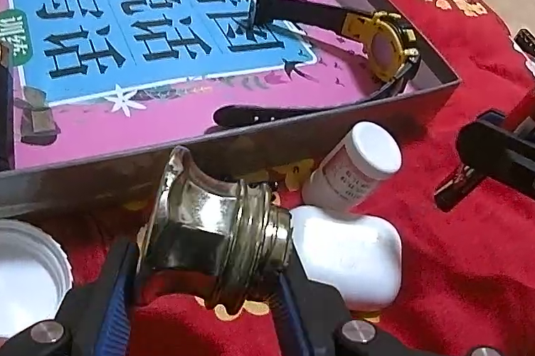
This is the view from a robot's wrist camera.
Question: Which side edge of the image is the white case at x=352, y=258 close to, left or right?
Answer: Right.

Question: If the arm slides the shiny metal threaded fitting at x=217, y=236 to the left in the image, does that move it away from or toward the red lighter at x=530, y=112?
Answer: Away from.

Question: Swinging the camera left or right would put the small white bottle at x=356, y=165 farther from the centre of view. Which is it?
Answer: Left.

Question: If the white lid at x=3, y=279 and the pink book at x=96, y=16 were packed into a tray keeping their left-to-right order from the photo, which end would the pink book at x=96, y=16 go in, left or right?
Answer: Right.

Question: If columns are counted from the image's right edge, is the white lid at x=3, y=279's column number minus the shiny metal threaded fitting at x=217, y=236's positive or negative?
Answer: Positive.

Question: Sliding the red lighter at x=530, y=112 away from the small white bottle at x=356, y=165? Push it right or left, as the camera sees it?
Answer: Right.

